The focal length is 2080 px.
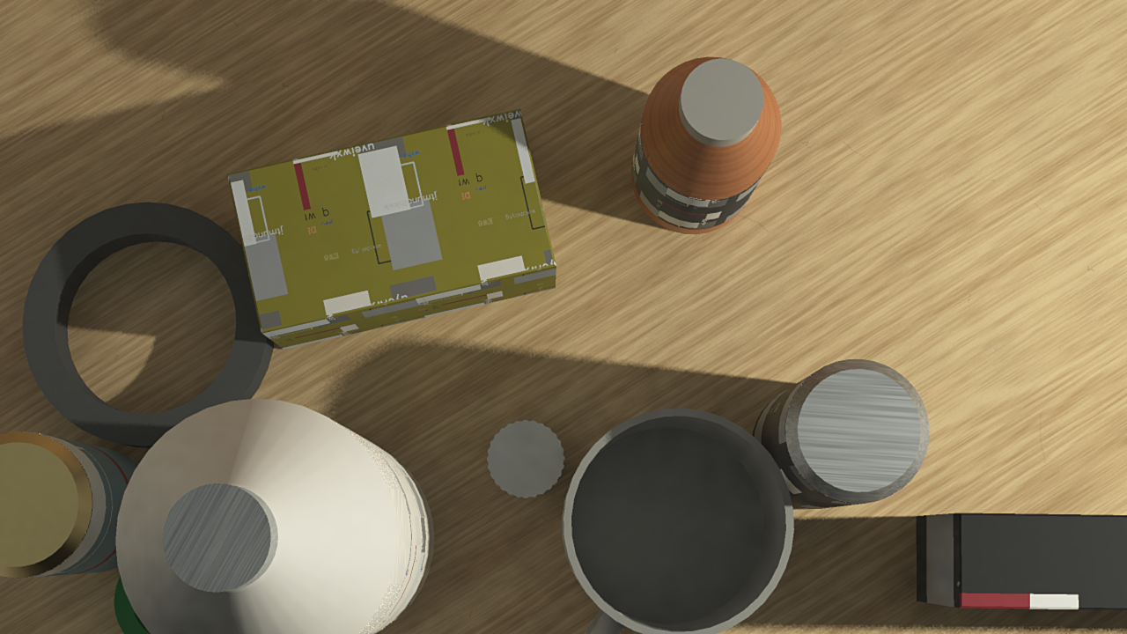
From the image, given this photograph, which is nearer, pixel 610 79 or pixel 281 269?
pixel 281 269

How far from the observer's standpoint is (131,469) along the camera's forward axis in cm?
85.5

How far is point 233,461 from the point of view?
616mm

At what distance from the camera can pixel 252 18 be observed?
0.91m

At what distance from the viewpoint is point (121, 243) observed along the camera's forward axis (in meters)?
0.89

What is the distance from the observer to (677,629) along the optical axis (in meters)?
0.82

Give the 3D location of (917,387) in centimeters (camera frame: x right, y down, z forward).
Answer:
(15.3, 3.0, 89.4)

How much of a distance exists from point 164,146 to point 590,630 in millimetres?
278

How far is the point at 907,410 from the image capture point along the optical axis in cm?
75.9

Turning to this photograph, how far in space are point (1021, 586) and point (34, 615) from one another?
1.342ft

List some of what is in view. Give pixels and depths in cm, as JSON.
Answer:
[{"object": "can", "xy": [59, 505], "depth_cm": 75.2}, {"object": "box", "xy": [394, 230], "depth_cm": 82.4}]

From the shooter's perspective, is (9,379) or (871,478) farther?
(9,379)

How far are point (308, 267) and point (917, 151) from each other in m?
0.27

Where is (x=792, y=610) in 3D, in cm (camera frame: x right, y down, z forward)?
(9.8, 12.5, 88.3)

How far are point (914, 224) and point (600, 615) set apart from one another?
0.715 feet

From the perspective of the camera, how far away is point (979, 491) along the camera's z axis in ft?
2.92

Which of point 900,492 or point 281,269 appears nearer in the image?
point 281,269

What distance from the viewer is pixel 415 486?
33.08 inches
